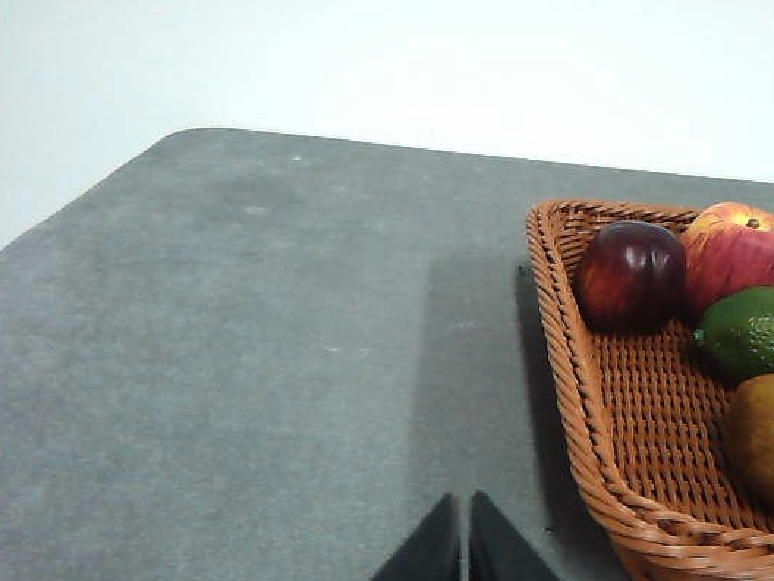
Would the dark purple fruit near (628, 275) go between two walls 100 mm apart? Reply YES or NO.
YES
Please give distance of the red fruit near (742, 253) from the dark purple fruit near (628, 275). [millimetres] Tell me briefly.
About 63 mm apart.
